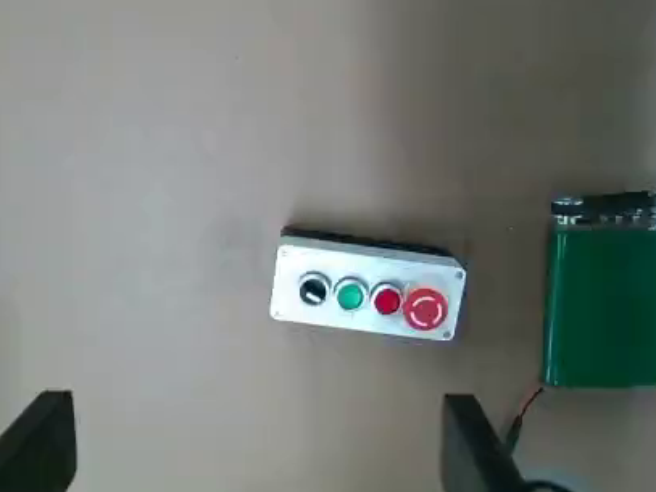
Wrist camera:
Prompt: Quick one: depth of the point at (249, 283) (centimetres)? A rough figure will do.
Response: Looks like 63 cm.

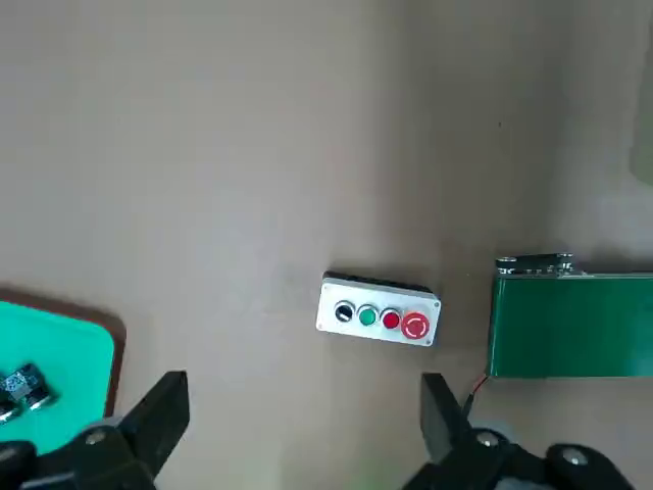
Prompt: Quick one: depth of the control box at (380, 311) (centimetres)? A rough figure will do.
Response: Looks like 56 cm.

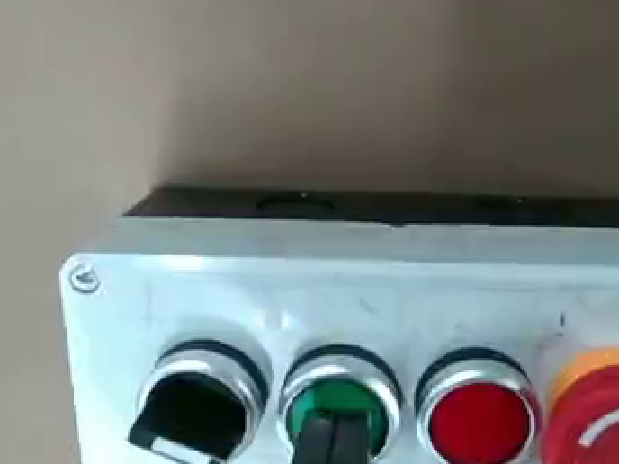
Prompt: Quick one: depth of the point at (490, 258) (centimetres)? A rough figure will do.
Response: Looks like 17 cm.

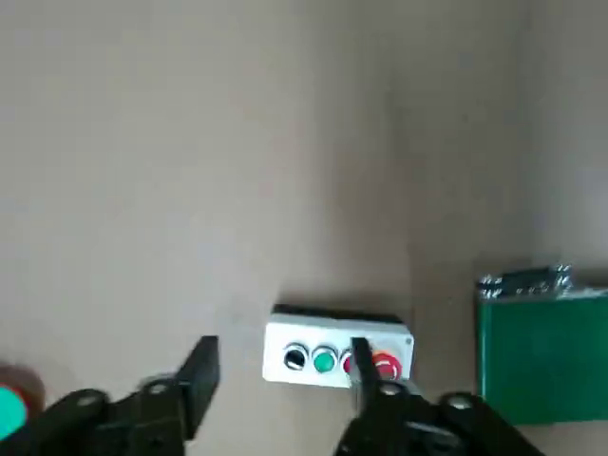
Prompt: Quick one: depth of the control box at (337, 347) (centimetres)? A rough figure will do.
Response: Looks like 42 cm.

